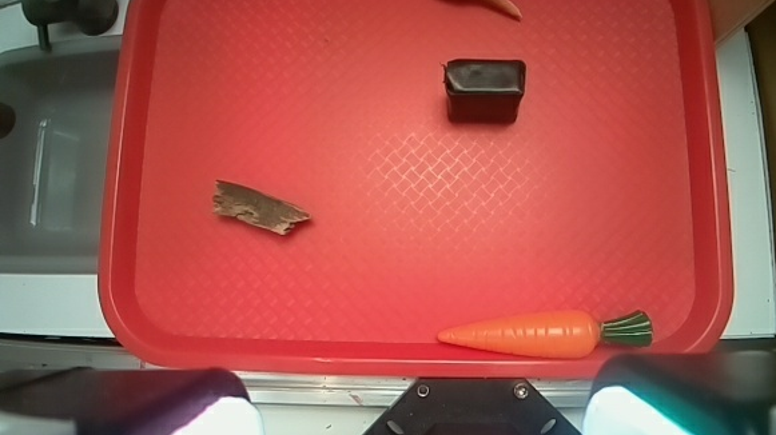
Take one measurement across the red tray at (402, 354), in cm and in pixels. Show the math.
True span ≈ 40.9 cm
Opposite edges: (110, 155), (723, 155)
Span in pixels = 723 - 110 = 613 px
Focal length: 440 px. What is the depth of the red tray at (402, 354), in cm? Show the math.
Depth = focal length · true span / span in pixels = 440 · 40.9 / 613 = 29.4 cm
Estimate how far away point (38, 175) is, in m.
0.31
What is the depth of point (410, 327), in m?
0.28
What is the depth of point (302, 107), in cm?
30.3
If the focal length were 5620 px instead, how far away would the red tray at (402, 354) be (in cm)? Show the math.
Depth = focal length · true span / span in pixels = 5620 · 40.9 / 613 = 375.0 cm
